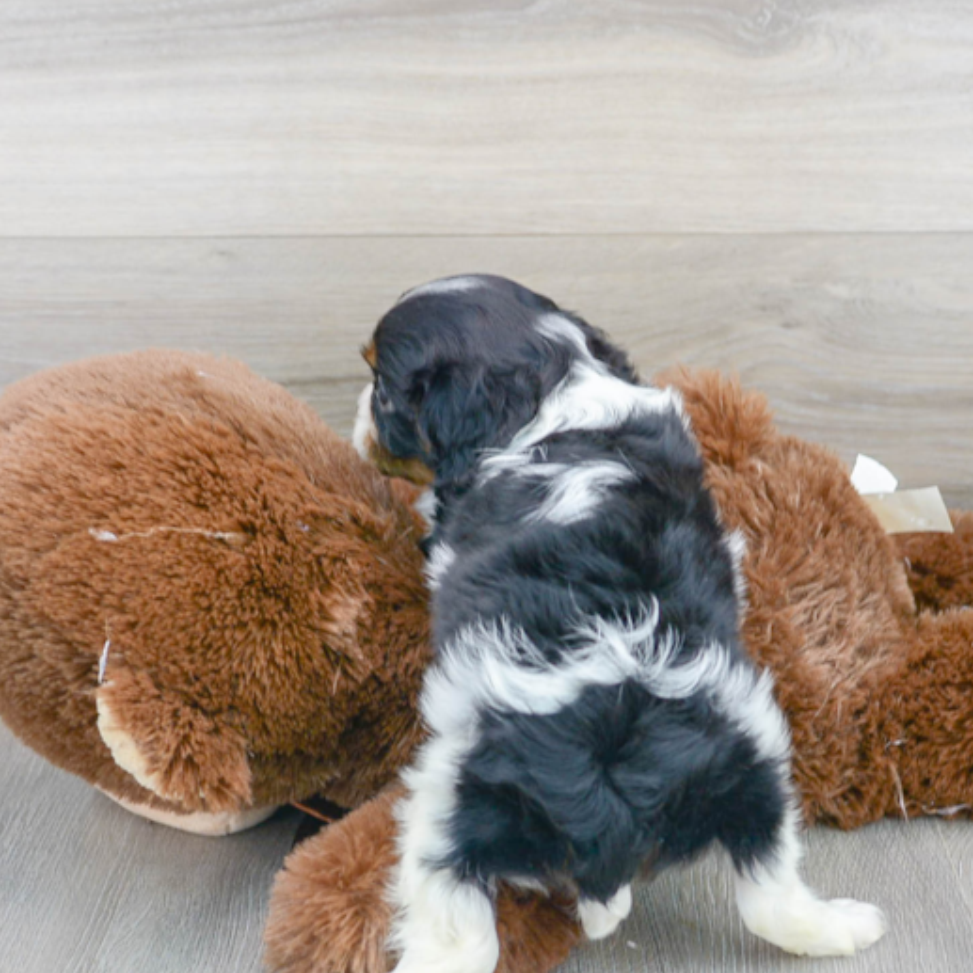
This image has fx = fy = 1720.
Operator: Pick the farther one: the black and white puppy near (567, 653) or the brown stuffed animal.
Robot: The brown stuffed animal is further.
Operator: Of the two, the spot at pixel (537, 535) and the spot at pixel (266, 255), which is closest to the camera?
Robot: The spot at pixel (537, 535), by the look of it.
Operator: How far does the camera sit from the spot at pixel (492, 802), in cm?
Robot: The spot at pixel (492, 802) sits about 64.3 centimeters away.
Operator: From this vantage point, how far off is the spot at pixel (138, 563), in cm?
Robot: It's 69.8 centimeters away.
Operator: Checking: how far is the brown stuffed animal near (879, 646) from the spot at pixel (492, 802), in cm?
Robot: Just about 23.5 centimeters.
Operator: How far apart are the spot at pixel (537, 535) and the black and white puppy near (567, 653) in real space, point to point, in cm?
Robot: 5.8 centimeters or so.
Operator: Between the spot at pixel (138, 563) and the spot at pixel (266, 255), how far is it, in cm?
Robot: Straight line: 27.3 centimeters.
